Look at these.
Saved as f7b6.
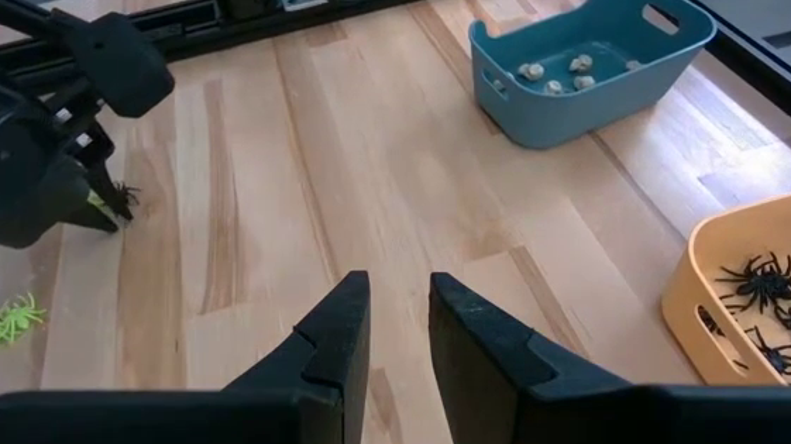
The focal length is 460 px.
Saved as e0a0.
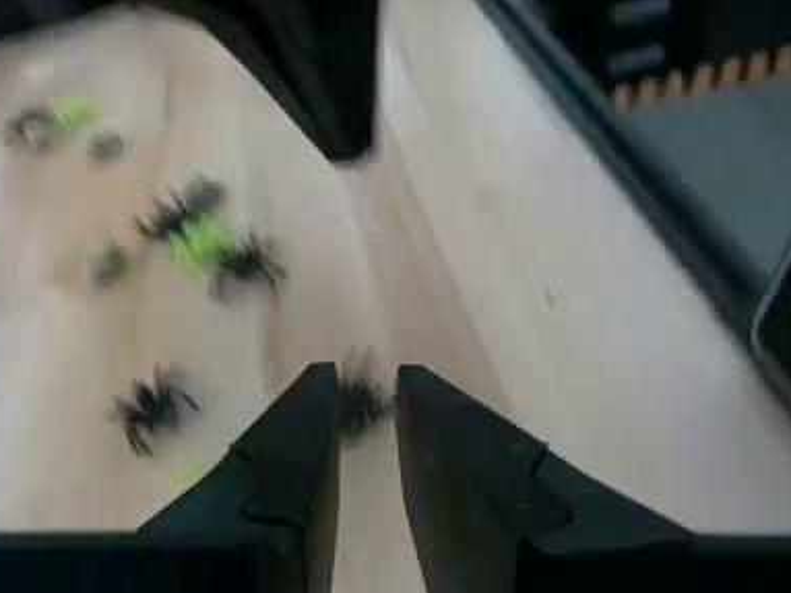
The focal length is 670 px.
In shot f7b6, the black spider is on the right.
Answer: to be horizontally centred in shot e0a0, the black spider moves right.
